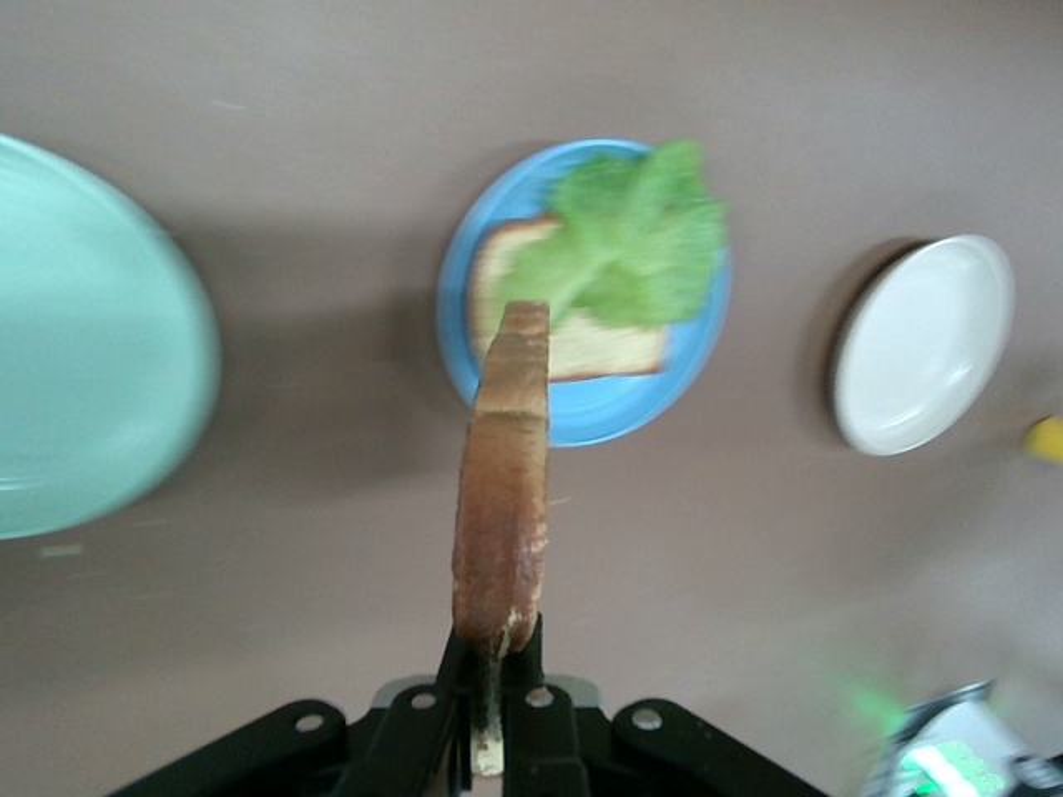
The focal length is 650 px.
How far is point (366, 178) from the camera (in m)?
0.357
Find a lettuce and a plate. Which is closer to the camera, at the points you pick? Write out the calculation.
Lettuce: pixel (628, 256), depth ≈ 40.6 cm
Plate: pixel (108, 339), depth ≈ 32.8 cm
Compare the depths: 32.8 < 40.6
Closer: plate
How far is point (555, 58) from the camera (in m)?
0.374
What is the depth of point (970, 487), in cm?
72.6
